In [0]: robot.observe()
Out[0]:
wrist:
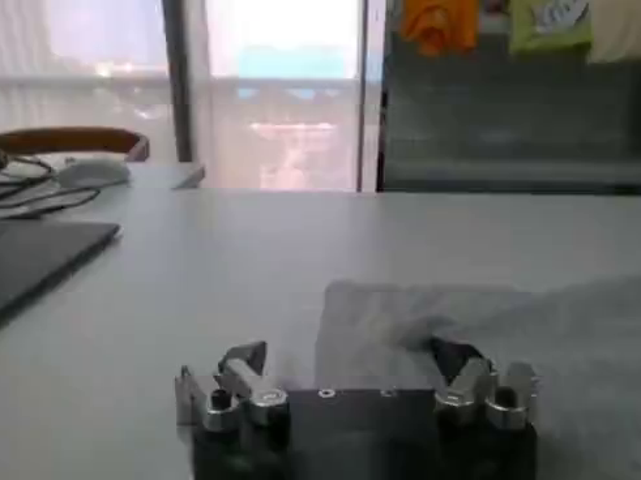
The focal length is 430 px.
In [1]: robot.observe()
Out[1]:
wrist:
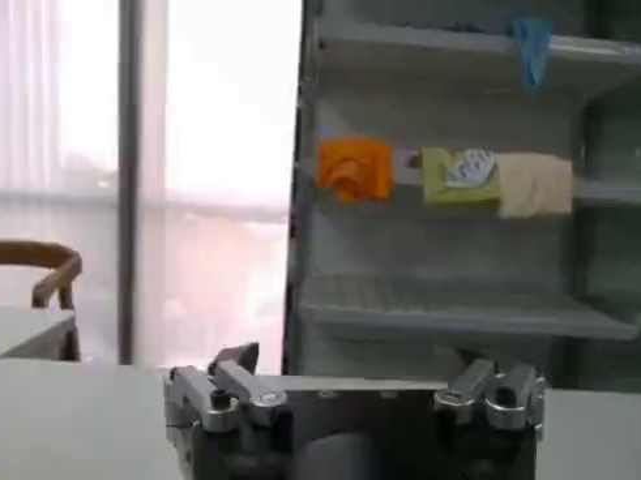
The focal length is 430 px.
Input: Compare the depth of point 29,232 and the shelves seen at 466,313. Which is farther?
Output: point 29,232
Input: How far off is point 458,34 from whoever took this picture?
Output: 109 cm
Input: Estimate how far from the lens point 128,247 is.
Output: 170 cm
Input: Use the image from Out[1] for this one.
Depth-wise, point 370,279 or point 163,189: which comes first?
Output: point 370,279
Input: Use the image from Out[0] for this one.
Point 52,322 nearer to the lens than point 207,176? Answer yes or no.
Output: yes
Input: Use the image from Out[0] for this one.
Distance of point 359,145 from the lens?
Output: 166 cm
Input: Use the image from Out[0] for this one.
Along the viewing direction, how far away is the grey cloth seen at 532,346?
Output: 25 cm
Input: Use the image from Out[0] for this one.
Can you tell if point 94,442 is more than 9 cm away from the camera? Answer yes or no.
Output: yes
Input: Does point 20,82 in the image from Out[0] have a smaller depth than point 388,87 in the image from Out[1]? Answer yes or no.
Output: no
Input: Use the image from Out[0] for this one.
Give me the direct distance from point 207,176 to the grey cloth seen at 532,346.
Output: 168 cm
